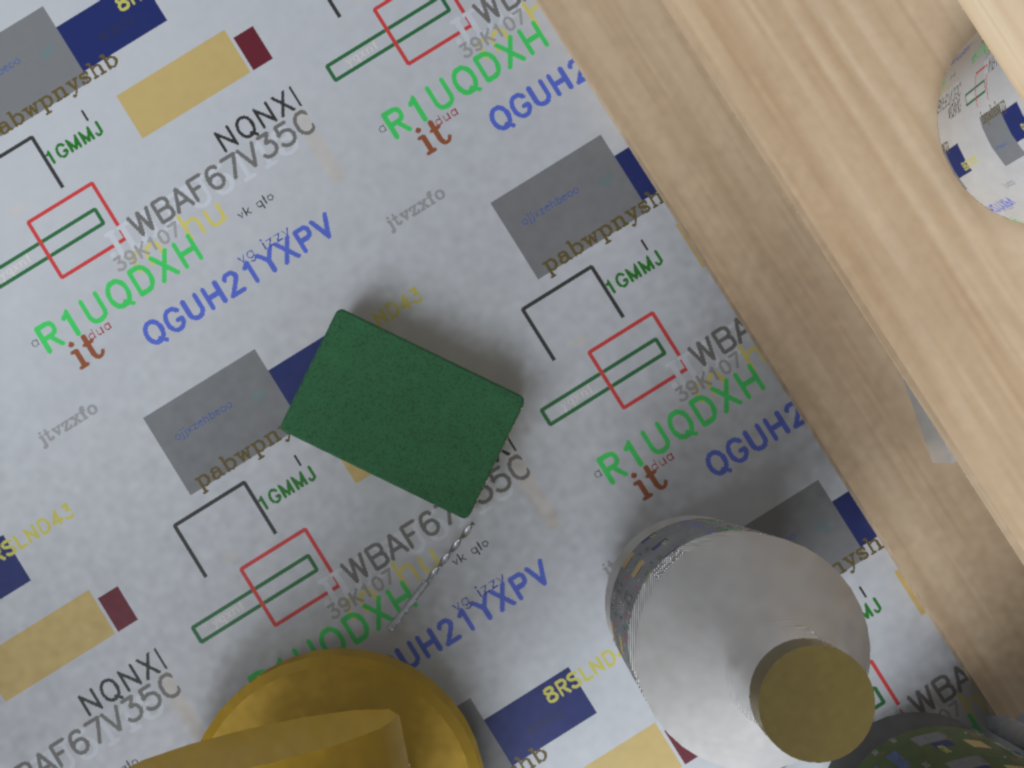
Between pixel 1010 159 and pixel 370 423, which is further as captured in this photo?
pixel 370 423

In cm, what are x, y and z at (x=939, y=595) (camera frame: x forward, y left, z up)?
(72.6, -18.3, -9.0)

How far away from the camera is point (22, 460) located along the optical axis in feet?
2.425

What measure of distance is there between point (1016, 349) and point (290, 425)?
312 mm

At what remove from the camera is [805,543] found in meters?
0.738

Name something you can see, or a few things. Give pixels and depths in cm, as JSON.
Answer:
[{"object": "sponge", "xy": [402, 413], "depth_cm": 70.7}]

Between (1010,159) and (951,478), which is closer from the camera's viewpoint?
(1010,159)

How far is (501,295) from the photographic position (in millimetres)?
742

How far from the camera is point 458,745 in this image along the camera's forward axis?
699mm

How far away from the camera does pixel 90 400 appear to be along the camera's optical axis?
0.740 meters

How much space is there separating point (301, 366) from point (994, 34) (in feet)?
1.541

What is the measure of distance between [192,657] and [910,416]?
0.326m

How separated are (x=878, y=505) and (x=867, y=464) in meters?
0.018

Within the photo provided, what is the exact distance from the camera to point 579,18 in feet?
2.418

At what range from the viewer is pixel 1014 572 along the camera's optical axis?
2.384 ft

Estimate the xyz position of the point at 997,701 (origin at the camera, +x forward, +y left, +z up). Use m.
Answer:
(0.724, -0.207, -0.135)

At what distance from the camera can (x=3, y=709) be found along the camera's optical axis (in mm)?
735
